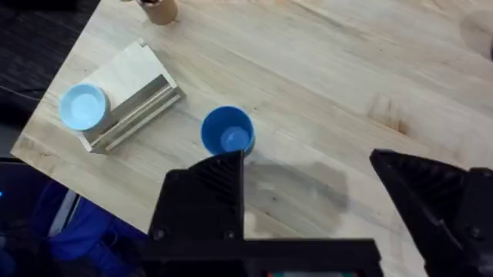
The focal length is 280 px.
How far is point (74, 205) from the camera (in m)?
1.089
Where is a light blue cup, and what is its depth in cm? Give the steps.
Position in the image: (82, 103)
Edge pixels: (65, 124), (101, 89)
Apparent span = sqrt((101 - 65)^2 + (124 - 89)^2) = 50 px
Actual span: about 8.0 cm
Depth = focal length * actual span / apparent span = 280 * 8.0 / 50 = 44.8 cm
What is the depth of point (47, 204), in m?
1.134
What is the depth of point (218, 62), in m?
0.522
